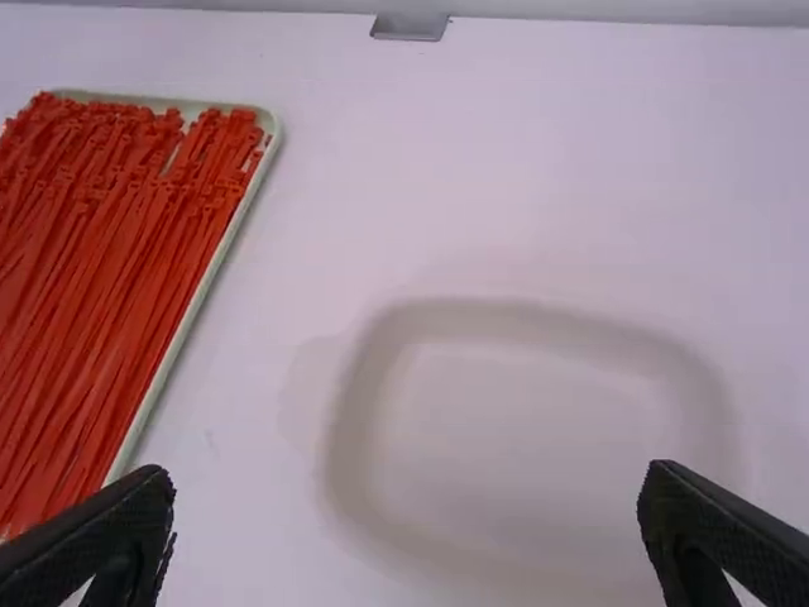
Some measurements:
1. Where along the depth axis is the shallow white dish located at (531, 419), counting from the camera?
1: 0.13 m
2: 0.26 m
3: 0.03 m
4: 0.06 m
2
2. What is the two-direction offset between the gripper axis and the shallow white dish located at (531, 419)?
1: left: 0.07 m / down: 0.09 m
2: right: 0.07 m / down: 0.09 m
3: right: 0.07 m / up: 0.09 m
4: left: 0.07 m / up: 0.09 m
2
